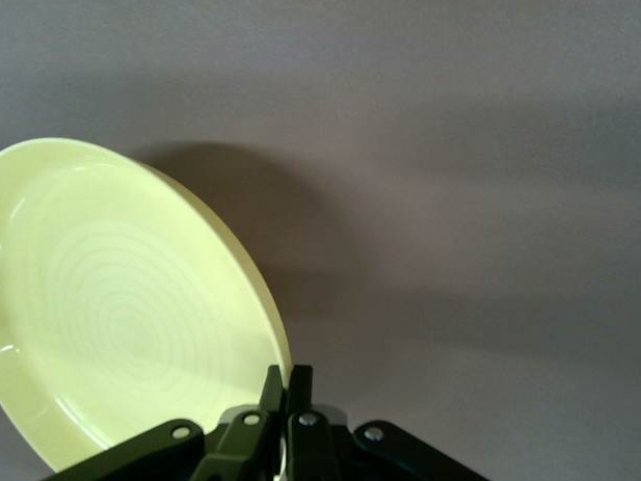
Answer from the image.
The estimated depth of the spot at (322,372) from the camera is 246 mm.
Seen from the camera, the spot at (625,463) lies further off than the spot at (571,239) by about 45 mm.
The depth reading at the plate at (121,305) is 189 mm.
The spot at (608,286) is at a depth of 193 mm.
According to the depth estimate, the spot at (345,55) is 173 mm from the camera.
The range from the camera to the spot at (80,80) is 198 mm.
